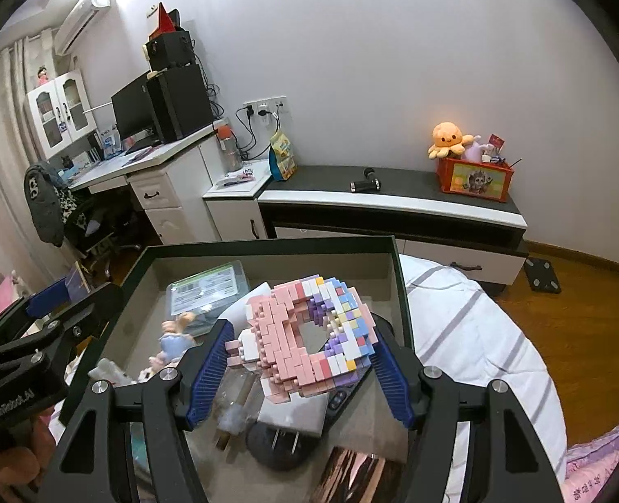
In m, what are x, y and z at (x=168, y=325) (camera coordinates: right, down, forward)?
(-0.118, 0.062, 0.183)

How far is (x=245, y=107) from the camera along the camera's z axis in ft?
3.74

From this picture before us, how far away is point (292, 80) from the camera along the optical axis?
100.5cm

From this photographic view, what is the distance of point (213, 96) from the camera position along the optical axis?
1131 mm

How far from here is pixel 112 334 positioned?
0.625ft

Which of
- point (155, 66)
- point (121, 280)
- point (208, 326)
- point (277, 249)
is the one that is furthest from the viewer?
point (121, 280)

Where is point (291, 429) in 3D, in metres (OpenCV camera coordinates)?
(-0.010, 0.106, 0.123)

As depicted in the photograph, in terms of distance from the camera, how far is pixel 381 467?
3.78 inches

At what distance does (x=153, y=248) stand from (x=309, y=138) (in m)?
1.11

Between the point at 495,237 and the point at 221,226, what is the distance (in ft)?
4.24

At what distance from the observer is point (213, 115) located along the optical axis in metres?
1.20

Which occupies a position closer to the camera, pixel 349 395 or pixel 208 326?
pixel 349 395

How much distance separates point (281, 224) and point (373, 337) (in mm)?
1059

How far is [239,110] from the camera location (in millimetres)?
1159

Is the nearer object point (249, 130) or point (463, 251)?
point (463, 251)

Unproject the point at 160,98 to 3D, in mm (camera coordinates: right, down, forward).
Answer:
(-673, -718, 853)

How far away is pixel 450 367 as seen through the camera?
168 millimetres

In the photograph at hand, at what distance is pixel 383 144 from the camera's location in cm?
110.3

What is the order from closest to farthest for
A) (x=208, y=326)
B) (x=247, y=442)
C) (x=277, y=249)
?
1. (x=247, y=442)
2. (x=208, y=326)
3. (x=277, y=249)

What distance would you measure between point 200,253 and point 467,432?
0.994ft

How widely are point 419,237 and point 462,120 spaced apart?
24.06 inches

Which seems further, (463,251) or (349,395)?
(463,251)

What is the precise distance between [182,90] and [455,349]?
4.414ft
